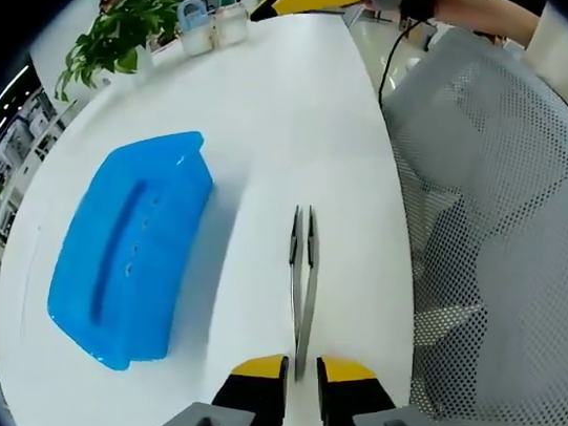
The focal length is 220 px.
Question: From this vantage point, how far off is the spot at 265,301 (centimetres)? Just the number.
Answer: 13.3

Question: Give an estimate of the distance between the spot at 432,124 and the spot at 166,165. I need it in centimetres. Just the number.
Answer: 26.8

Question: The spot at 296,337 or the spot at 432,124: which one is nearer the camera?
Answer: spot at 296,337

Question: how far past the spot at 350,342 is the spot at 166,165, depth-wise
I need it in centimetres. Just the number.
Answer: 6.6

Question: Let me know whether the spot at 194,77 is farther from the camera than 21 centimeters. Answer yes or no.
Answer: Yes.

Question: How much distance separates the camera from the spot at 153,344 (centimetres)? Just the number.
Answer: 10.4

